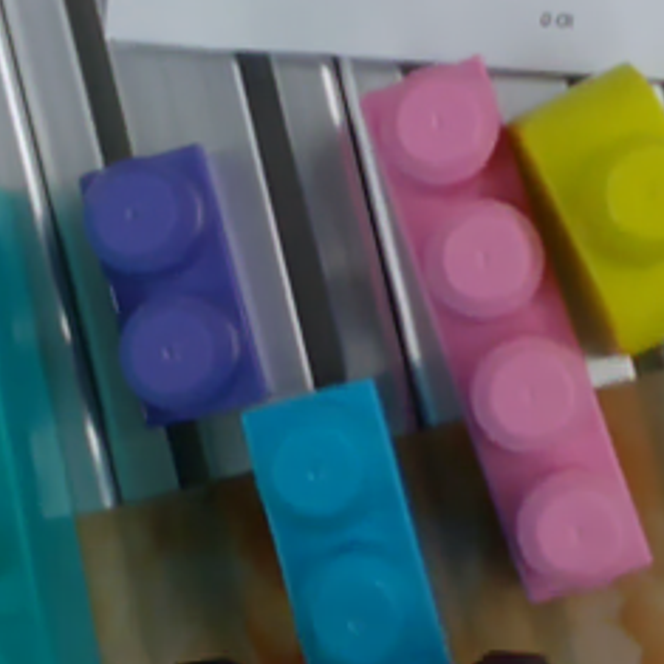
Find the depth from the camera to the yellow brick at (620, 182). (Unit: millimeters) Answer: about 267 mm
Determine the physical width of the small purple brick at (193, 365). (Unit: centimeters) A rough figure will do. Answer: about 3 cm
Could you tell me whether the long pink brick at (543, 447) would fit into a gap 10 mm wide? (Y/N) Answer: N
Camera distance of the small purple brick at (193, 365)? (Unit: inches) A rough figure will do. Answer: about 11 in
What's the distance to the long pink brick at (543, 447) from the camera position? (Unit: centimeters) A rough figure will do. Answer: about 29 cm
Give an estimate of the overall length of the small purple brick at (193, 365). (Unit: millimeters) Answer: about 61 mm
